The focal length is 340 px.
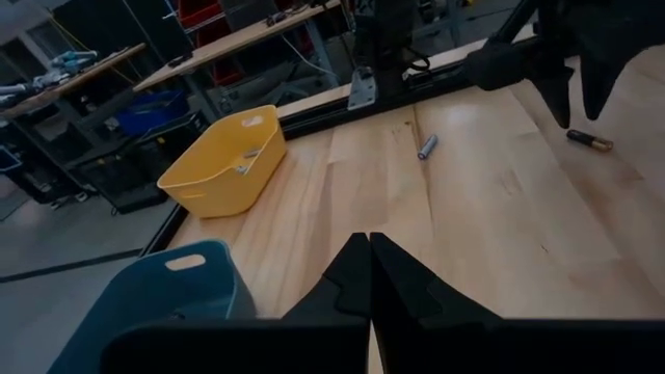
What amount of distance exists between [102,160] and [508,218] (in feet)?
9.56

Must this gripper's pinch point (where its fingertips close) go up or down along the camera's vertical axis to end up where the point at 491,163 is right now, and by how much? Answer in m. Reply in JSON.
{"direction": "up", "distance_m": 0.049}

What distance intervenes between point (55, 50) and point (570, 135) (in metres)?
5.25

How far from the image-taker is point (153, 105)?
311.6 cm

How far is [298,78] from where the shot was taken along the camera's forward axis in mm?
3363

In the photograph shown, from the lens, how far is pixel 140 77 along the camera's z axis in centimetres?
371.6

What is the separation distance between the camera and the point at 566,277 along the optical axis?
0.828 ft

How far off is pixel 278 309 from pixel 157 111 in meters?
3.13

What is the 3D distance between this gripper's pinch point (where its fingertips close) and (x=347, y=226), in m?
0.28

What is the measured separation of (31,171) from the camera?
10.569 ft

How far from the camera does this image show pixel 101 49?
3.79 metres

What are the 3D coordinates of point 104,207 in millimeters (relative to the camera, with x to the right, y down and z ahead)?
(-2092, 156, 3031)

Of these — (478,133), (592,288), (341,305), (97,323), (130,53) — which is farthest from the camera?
(130,53)

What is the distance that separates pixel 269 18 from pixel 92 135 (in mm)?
1869

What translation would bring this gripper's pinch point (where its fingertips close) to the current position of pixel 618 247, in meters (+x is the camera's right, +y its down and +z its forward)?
(0.207, 0.025, 0.145)

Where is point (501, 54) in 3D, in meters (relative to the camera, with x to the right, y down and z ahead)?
(0.147, -0.120, 0.295)

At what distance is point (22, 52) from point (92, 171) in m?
2.63

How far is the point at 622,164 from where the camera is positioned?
0.31 metres

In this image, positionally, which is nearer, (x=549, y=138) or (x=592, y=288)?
(x=592, y=288)

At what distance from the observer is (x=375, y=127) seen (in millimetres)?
542

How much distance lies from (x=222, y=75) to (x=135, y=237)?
1829 mm

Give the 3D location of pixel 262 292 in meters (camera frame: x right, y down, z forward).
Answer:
(-0.077, 0.109, 0.359)

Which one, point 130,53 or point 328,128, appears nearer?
point 328,128

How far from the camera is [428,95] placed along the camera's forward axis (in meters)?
0.55

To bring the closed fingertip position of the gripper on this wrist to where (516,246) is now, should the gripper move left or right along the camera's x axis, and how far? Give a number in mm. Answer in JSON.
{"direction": "right", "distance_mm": 146}

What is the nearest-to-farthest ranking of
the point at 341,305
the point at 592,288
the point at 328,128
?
the point at 341,305
the point at 592,288
the point at 328,128

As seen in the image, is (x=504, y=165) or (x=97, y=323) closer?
(x=97, y=323)
